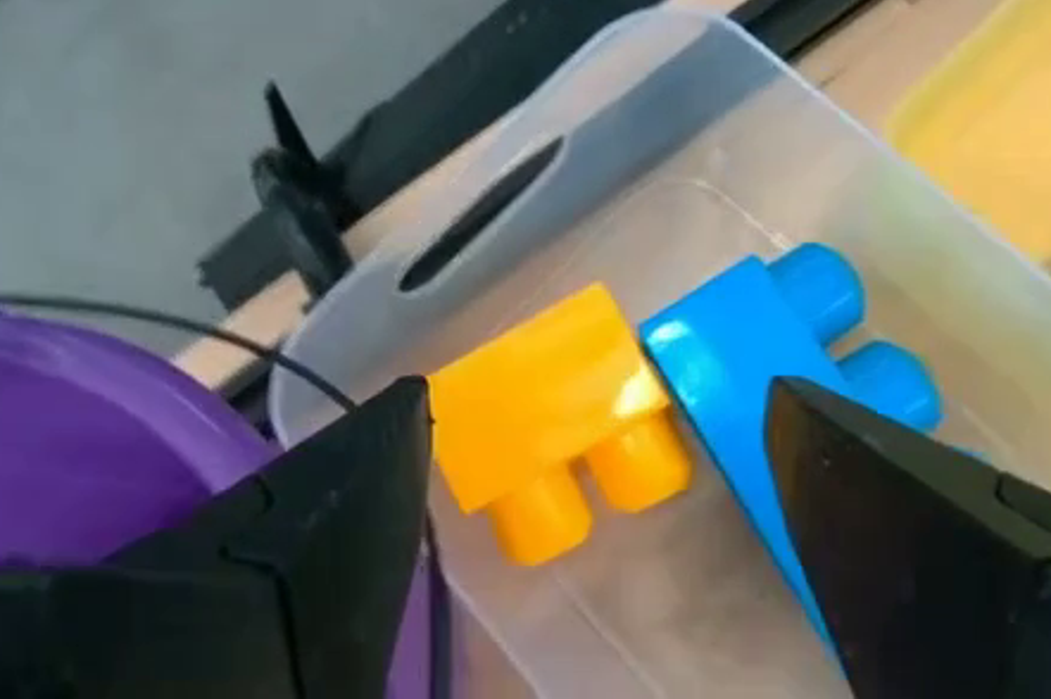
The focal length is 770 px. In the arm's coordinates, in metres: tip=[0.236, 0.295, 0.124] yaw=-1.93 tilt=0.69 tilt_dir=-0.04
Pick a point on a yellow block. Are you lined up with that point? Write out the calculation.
Yellow block: at (555, 422)
Going straight down, the gripper lands at: (674, 461)
Gap right in the picture ~ -0.029 m
Gap up in the picture ~ 0.009 m
Picture right, in the arm's axes = (cos(yaw), sin(yaw)) = (cos(-1.93), sin(-1.93)) = (-0.352, -0.936)
Picture up, in the arm's axes = (-sin(yaw), cos(yaw)) = (0.936, -0.352)
Move = gap right * picture right + gap up * picture up = -0.029 * (-0.352, -0.936) + 0.009 * (0.936, -0.352) = (0.019, 0.024) m
Goal = tip + move = (0.236, 0.295) + (0.019, 0.024) = (0.255, 0.319) m
Length of the move = sqrt(0.019**2 + 0.024**2) = 0.031 m
Lined up (within 0.02 m)? 0.031 >= 0.02, so no
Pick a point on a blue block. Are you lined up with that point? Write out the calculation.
Blue block: at (785, 341)
Going straight down, the gripper lands at: (674, 461)
Gap right in the picture ~ 0.030 m
Gap up in the picture ~ 0.028 m
Picture right, in the arm's axes = (cos(yaw), sin(yaw)) = (cos(-1.93), sin(-1.93)) = (-0.352, -0.936)
Picture up, in the arm's axes = (-sin(yaw), cos(yaw)) = (0.936, -0.352)
Move = gap right * picture right + gap up * picture up = 0.030 * (-0.352, -0.936) + 0.028 * (0.936, -0.352) = (0.016, -0.038) m
Goal = tip + move = (0.236, 0.295) + (0.016, -0.038) = (0.252, 0.257) m
Length of the move = sqrt(0.016**2 + (-0.038)**2) = 0.041 m
Lined up (within 0.02 m)? 0.041 >= 0.02, so no
